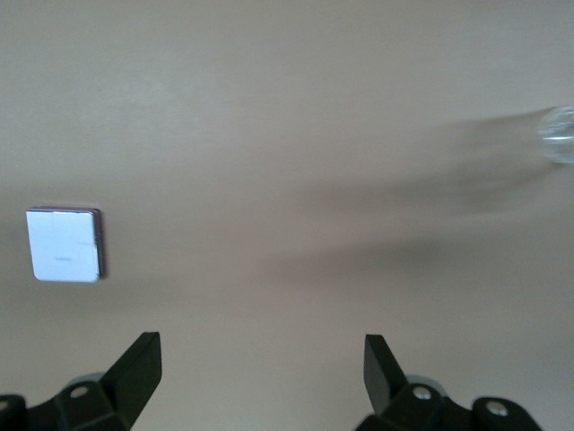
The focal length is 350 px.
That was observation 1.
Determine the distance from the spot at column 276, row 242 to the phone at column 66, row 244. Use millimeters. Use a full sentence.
The spot at column 276, row 242 and the phone at column 66, row 244 sit about 242 millimetres from each other.

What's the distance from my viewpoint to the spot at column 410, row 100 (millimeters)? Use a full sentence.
From the viewpoint of this photo, the spot at column 410, row 100 is 369 millimetres away.

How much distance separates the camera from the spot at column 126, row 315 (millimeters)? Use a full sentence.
From where the picture was taken, the spot at column 126, row 315 is about 433 millimetres away.

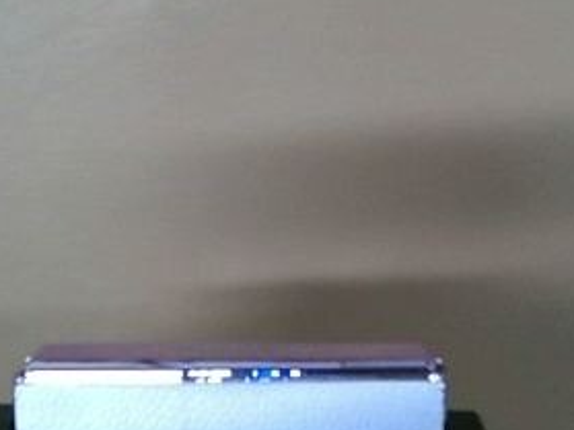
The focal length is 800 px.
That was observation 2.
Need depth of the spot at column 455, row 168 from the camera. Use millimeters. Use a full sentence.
From the lens, the spot at column 455, row 168 is about 233 millimetres away.

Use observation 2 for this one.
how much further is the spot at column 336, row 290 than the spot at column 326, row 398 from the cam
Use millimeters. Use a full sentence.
Relative to the spot at column 326, row 398, the spot at column 336, row 290 is further back by 101 millimetres.

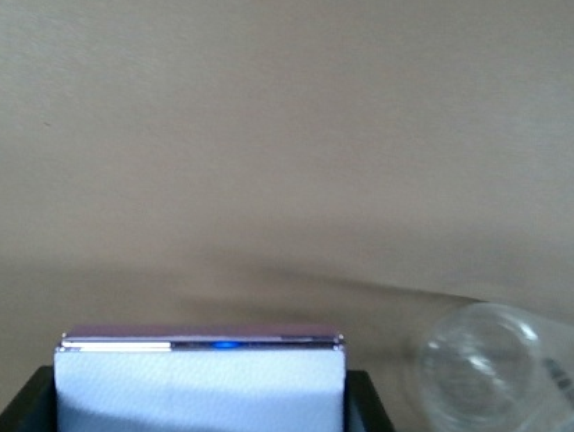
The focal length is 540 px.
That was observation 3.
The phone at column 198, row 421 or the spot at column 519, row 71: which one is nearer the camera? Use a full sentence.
Between the spot at column 519, row 71 and the phone at column 198, row 421, the nearer to the camera turns out to be the phone at column 198, row 421.

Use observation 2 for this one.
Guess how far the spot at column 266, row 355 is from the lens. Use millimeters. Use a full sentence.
From the lens, the spot at column 266, row 355 is about 144 millimetres away.

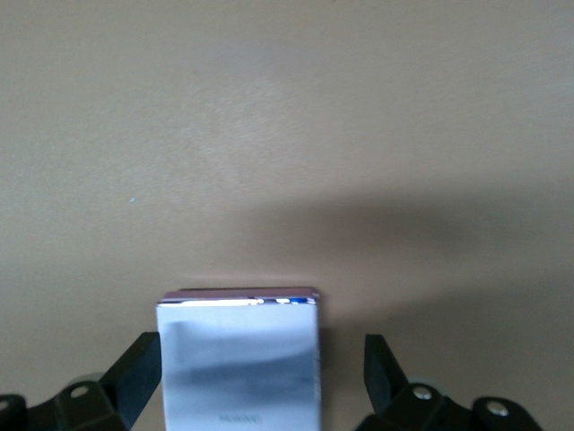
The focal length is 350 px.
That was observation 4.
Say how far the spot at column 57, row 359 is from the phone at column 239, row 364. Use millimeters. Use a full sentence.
A string stretched from the spot at column 57, row 359 to the phone at column 239, row 364 would measure 104 millimetres.

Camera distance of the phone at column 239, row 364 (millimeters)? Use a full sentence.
The range from the camera to the phone at column 239, row 364 is 156 millimetres.

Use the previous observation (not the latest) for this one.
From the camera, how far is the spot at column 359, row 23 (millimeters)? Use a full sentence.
Looking through the camera, the spot at column 359, row 23 is about 232 millimetres away.

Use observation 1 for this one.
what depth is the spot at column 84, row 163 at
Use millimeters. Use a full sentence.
The estimated depth of the spot at column 84, row 163 from the camera is 391 millimetres.

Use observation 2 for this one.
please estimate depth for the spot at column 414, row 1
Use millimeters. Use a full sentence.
Measured from the camera, the spot at column 414, row 1 is 225 millimetres away.

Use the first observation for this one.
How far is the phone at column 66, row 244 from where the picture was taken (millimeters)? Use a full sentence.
The picture puts the phone at column 66, row 244 at a depth of 396 millimetres.

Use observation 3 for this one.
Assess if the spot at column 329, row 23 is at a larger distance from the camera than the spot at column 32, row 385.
Yep.

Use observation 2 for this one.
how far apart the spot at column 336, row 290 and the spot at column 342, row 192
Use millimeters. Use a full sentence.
The distance separating the spot at column 336, row 290 and the spot at column 342, row 192 is roughly 30 millimetres.

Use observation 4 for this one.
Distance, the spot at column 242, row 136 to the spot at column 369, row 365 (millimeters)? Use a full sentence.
Between the spot at column 242, row 136 and the spot at column 369, row 365, the distance is 114 millimetres.

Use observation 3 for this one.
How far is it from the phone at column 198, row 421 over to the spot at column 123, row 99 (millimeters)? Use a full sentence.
The vector from the phone at column 198, row 421 to the spot at column 123, row 99 has a length of 144 millimetres.

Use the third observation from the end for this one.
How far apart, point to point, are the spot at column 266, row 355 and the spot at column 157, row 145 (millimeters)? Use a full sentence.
The distance separating the spot at column 266, row 355 and the spot at column 157, row 145 is roughly 105 millimetres.

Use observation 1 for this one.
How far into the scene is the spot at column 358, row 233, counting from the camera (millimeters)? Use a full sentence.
The spot at column 358, row 233 sits 403 millimetres from the camera.

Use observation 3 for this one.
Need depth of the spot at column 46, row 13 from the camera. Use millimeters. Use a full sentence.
The camera is separated from the spot at column 46, row 13 by 219 millimetres.

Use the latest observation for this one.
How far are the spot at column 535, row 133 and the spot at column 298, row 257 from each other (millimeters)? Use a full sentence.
distance from the spot at column 535, row 133 to the spot at column 298, row 257 is roughly 120 millimetres

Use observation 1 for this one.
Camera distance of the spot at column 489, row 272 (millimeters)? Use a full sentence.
Relative to the camera, the spot at column 489, row 272 sits at a depth of 411 millimetres.

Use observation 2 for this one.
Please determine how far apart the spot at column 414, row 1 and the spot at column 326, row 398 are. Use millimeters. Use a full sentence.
In the real scene, the spot at column 414, row 1 and the spot at column 326, row 398 are separated by 130 millimetres, point to point.

